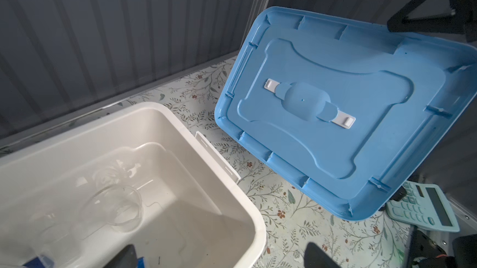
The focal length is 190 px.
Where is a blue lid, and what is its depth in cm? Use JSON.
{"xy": [343, 98], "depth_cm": 28.6}
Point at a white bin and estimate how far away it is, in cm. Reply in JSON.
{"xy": [198, 236], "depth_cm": 34.2}
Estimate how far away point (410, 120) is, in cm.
24.2
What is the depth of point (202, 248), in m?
0.333
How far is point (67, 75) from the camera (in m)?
0.396
